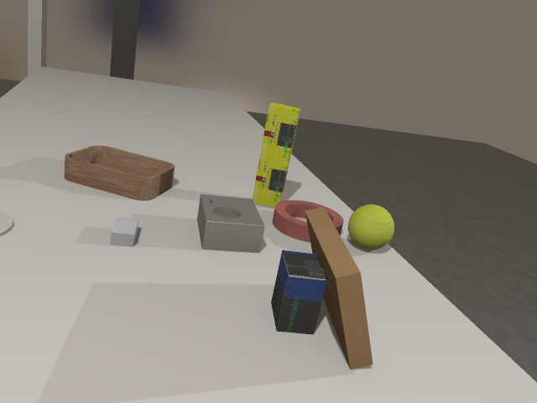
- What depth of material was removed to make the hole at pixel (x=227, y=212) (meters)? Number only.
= 0.009
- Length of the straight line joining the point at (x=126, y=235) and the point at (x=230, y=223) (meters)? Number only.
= 0.127
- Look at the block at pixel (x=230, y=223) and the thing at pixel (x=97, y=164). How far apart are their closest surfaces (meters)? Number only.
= 0.088
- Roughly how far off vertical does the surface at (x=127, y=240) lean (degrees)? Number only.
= 0
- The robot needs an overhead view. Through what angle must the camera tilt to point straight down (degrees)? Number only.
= 70
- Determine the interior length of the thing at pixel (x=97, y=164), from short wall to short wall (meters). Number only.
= 0.142
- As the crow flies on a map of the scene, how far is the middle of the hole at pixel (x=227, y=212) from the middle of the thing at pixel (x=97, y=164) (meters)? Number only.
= 0.238
